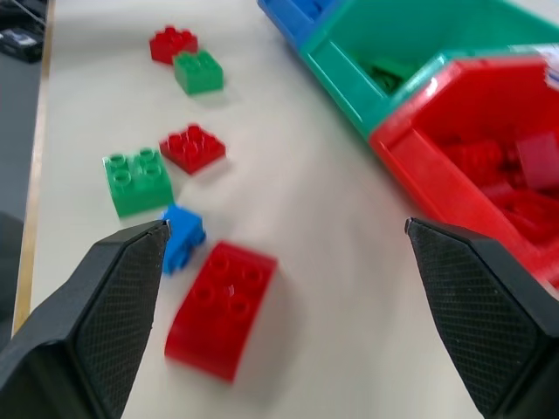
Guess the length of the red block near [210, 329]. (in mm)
57 millimeters.

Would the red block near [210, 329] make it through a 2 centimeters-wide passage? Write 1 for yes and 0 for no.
0

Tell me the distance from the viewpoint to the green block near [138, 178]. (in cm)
19.2 centimeters.

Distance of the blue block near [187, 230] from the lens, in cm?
17.2 centimeters.

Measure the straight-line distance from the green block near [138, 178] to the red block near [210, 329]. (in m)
0.099 meters.

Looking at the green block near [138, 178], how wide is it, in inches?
1.2 inches.

